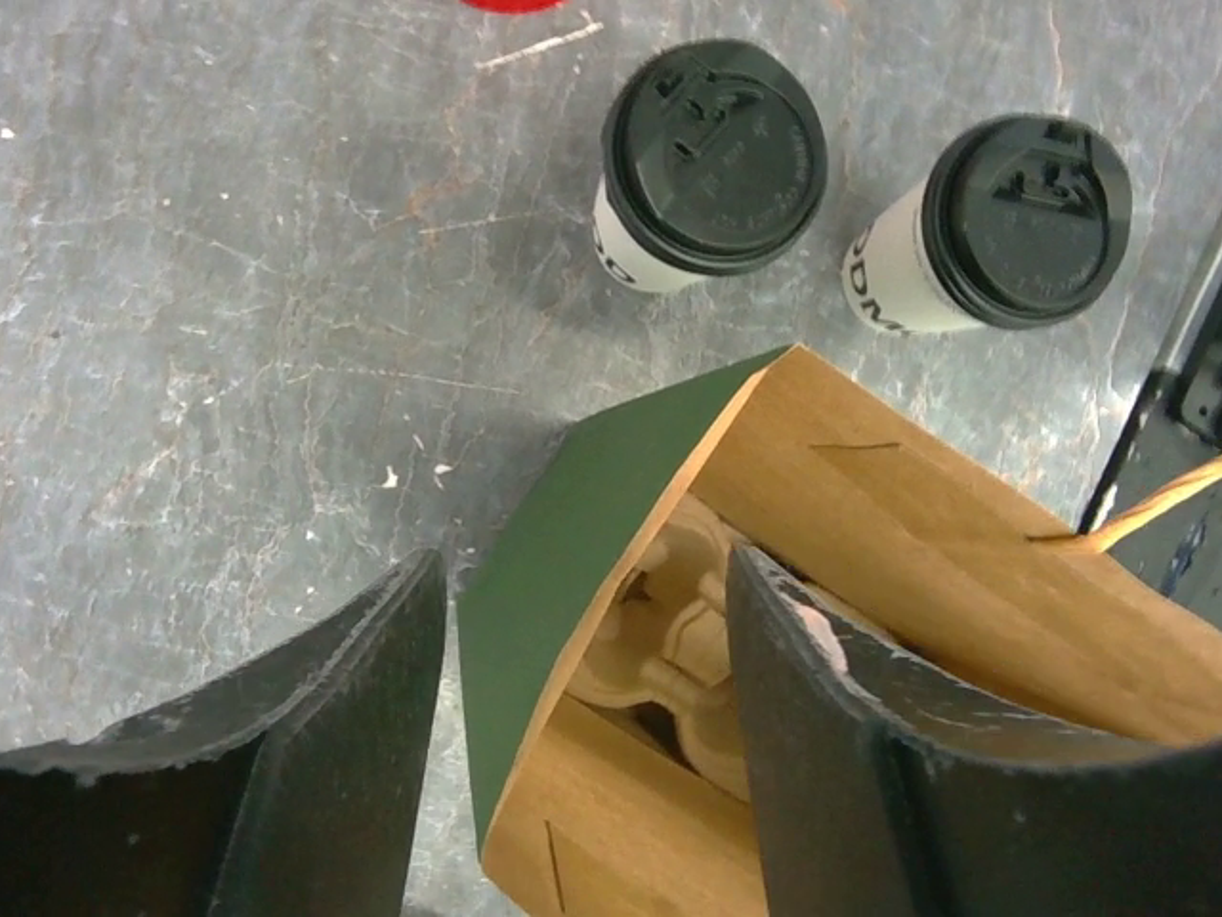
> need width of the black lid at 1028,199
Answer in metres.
I'd say 0.086 m.
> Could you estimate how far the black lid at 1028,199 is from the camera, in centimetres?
33.4 cm.
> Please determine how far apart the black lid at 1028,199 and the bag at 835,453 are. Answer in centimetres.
Approximately 20.5 cm.
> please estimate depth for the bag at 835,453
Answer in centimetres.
That's 20.2 cm.
